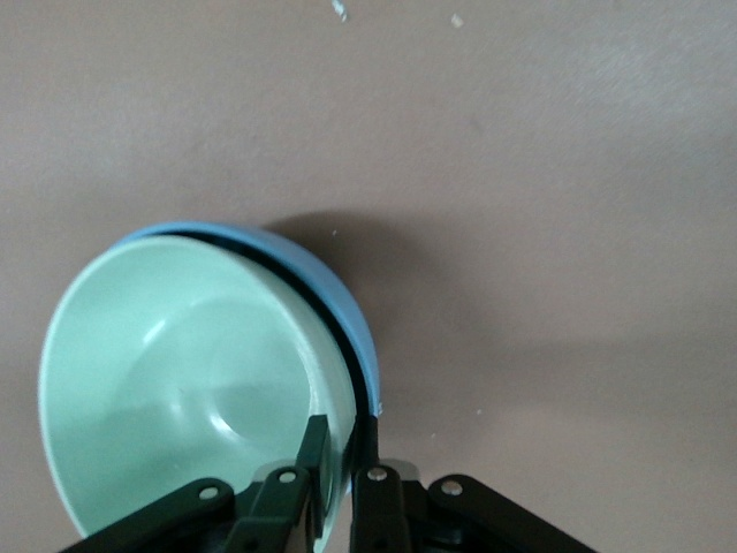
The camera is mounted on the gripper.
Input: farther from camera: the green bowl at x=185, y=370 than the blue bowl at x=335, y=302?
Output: yes
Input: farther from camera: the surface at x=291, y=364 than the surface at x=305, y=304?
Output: yes
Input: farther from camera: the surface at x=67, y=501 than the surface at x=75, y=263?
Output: no
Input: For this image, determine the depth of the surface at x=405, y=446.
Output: 219 millimetres, roughly.
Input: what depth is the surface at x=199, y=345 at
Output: 198 millimetres from the camera.
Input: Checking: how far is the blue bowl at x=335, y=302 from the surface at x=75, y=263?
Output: 174 millimetres or so.
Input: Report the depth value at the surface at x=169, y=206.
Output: The camera is 218 millimetres from the surface at x=169, y=206.
